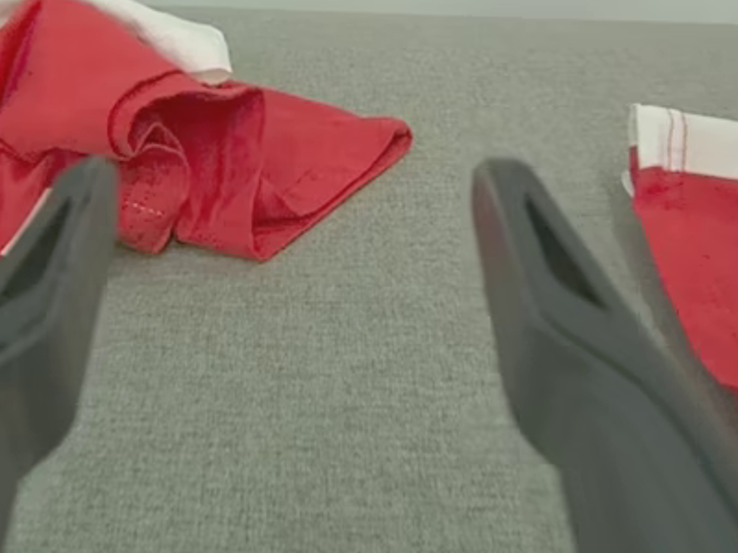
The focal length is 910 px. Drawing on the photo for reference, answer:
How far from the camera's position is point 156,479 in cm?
21.5

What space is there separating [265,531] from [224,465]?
1.9cm

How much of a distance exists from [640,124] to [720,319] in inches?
2.63

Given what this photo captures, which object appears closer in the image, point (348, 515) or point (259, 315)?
point (348, 515)

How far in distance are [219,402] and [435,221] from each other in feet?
0.309

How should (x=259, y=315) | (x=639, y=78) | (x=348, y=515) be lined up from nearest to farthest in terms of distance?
(x=348, y=515), (x=259, y=315), (x=639, y=78)

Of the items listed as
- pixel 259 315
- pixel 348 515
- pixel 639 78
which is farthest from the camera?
pixel 639 78

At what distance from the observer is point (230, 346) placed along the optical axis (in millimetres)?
243

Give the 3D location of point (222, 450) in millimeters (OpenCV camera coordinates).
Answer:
(-35, 40, 222)

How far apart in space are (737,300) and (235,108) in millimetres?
156

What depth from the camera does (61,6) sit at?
0.910 ft

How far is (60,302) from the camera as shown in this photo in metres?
0.085

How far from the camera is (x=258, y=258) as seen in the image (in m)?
0.266

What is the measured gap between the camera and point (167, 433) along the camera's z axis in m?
0.223

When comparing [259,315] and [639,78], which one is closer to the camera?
[259,315]

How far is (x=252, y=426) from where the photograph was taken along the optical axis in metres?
0.226

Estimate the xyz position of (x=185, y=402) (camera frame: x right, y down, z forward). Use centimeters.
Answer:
(-4.6, 3.1, 23.0)

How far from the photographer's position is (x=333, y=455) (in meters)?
0.223

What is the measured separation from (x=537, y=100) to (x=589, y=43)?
79 millimetres

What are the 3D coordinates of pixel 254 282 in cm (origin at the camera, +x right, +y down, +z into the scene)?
(-3.3, 0.1, 26.1)

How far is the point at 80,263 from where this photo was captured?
0.092m
